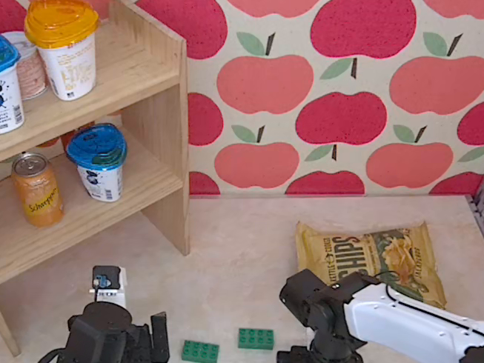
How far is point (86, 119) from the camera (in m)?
0.74
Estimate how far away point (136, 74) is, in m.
0.81
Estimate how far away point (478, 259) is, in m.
1.13
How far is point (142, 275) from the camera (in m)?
1.11
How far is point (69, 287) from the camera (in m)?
1.08
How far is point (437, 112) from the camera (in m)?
1.12
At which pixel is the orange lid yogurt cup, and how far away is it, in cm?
(71, 72), 72.2 cm
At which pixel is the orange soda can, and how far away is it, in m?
(36, 185), 0.818 m
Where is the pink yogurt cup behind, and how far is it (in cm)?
(36, 87), 76.0 cm
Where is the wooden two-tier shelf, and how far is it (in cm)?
(142, 96), 79.2 cm
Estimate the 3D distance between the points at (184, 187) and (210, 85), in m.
0.23
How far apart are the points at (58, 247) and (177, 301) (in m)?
0.28
